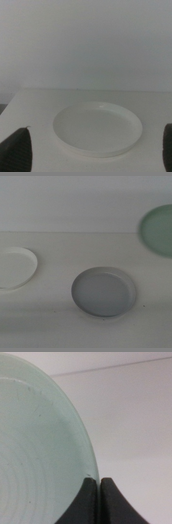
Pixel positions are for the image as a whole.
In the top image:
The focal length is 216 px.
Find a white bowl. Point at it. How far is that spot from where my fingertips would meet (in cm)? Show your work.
Where the fingertips would meet: pixel (97, 142), depth ~ 11.9 cm
White bowl: pixel (97, 128), depth ~ 47.5 cm
Ahead = object depth - fingertip depth = 47.5 - 11.9 = 35.6 cm
Right of the fingertips ~ 1.3 cm
Down from the fingertips ~ 6.3 cm
Straight-line distance = sqrt(ahead**2 + right**2 + down**2) = sqrt(35.6**2 + 1.3**2 + 6.3**2) = 36.2 cm
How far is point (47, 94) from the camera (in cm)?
63.3
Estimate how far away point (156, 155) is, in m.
0.402
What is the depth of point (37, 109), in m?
0.549
